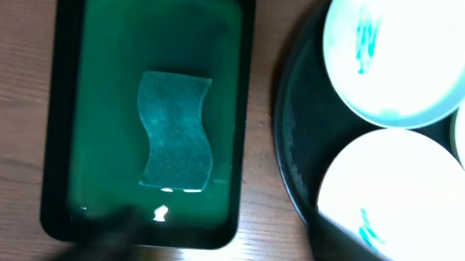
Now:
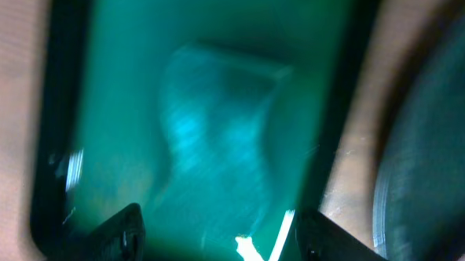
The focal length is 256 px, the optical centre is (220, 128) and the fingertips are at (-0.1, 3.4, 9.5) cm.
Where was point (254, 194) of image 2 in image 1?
[205, 154]
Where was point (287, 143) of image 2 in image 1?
[219, 124]
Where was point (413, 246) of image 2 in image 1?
[303, 175]
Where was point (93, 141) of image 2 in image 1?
[90, 142]
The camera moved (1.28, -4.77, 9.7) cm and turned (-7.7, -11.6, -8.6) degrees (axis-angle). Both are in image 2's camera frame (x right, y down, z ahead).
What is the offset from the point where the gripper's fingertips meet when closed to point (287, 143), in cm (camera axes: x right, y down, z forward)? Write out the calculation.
Same point in image 1: (219, 124)
Lens distortion: small
Corrected for the turn = (219, 124) rotated by (7.7, 11.6, 8.6) degrees = (275, 93)
Shift in y = 93 − 143 = -50 px
Pixels from centre = 93 − 128 = -35 px
Depth = (focal length × move down − pixels from centre × move ahead) ÷ shift = (256 × (-4.77) − (-35) × 9.7) ÷ (-50) = (-1221.12 − (-339.5)) ÷ (-50) = -881.62 ÷ (-50) = 17.6 cm
Right of the camera = (x − centre x) × depth ÷ focal length = (287 − 220) × 17.6 ÷ 256 = 4.6 cm
Down from the camera = (y − centre y) × depth ÷ focal length = (143 − 128) × 17.6 ÷ 256 = 1.0 cm
From the fingertips = (right, down, depth) − fingertips = (4.6, 1.0, 17.6) − (-0.1, 3.4, 9.5) = (4.7, -2.4, 8.1) cm
Between the fingers? no
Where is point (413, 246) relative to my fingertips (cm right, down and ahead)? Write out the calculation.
Same point in image 1: (303, 175)
Lens distortion: small
Corrected for the turn = (303, 175) rotated by (7.7, 11.6, 8.6) degrees = (356, 159)
Shift in y = 159 − 246 = -87 px
Pixels from centre = 159 − 128 = 31 px
Depth = (focal length × move down − pixels from centre × move ahead) ÷ shift = (256 × (-4.77) − 31 × 9.7) ÷ (-87) = (-1221.12 − 300.7) ÷ (-87) = -1521.82 ÷ (-87) = 17.5 cm
Right of the camera ≈ 13.4 cm
Down from the camera ≈ 8.2 cm
From the fingertips = (right, down, depth) − fingertips = (13.4, 8.2, 17.5) − (-0.1, 3.4, 9.5) = (13.5, 4.8, 8.0) cm
Between the fingers? no
